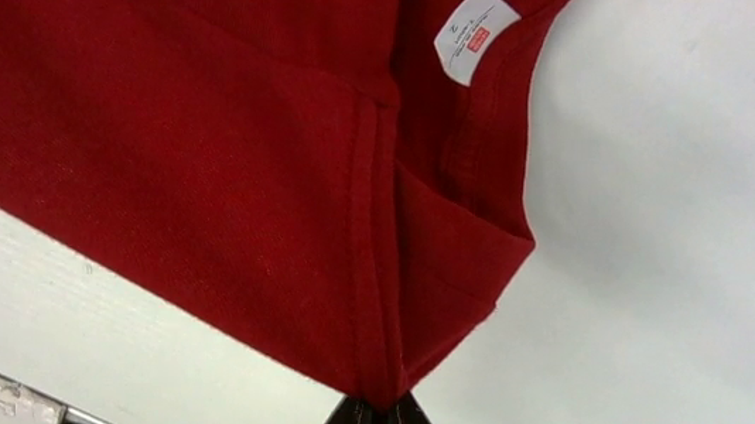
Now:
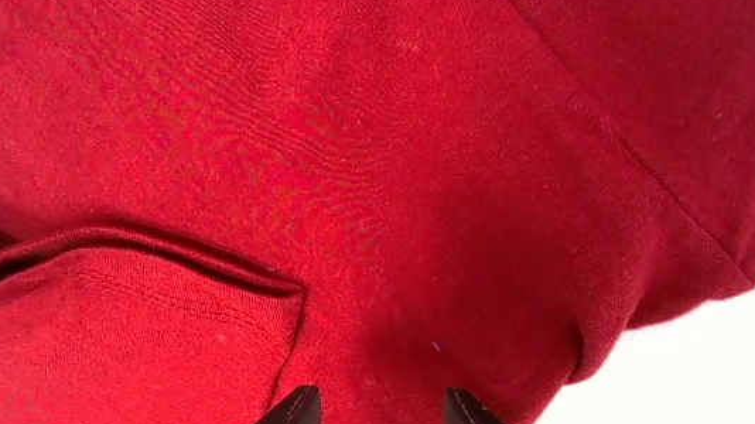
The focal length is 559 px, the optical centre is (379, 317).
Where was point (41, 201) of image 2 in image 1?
out of view
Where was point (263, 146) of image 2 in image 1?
out of view
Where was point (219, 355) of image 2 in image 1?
out of view
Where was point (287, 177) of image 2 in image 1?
out of view
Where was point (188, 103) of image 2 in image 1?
out of view
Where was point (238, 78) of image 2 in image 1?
out of view
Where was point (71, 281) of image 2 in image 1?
out of view
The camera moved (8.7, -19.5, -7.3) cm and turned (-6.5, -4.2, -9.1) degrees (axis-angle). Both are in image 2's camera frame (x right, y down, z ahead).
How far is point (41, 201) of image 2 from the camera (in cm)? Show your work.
In image 1: out of view, so can't triangulate
Depth by eye: about 16.1 cm
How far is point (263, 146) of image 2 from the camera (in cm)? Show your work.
In image 1: out of view, so can't triangulate
Depth by eye: about 13.8 cm
